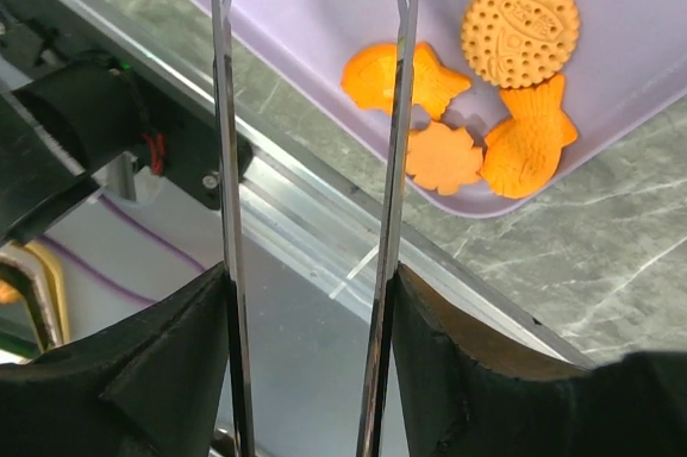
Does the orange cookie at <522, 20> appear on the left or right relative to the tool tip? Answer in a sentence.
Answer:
Relative to my fingers, the orange cookie at <522, 20> is on my right.
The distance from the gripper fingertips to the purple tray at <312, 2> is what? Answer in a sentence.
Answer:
The distance from the fingertips to the purple tray is 15.1 cm.
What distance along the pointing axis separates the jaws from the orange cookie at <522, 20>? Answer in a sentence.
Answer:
Ignoring sideways offset, the orange cookie at <522, 20> is ahead of the fingertips along the gripper's pointing direction by 10.7 cm.
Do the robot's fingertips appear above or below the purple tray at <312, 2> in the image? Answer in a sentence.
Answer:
In the image, the robot's fingertips are below the purple tray at <312, 2>.
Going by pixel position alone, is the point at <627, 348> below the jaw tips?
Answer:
Yes.
